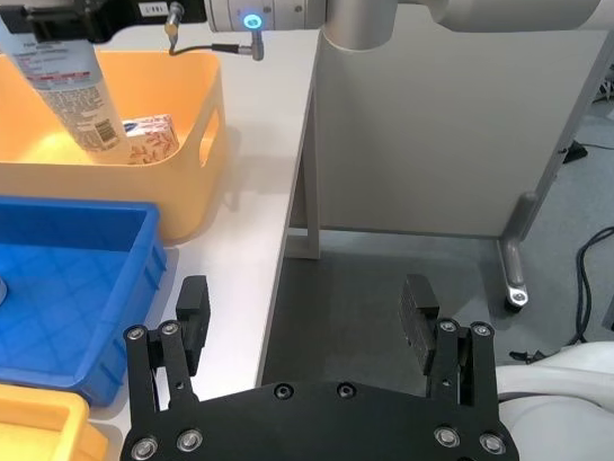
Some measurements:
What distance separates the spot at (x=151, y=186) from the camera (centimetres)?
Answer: I'd estimate 39.2 cm.
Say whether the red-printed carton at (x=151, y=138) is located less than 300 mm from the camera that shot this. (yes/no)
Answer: No.
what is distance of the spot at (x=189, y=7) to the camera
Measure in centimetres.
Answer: Estimated at 32.5 cm.
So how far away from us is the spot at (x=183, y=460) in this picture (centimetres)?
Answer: Roughly 10.8 cm.
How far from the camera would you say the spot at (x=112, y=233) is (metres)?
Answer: About 0.429 m from the camera.
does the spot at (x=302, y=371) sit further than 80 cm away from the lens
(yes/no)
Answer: Yes.
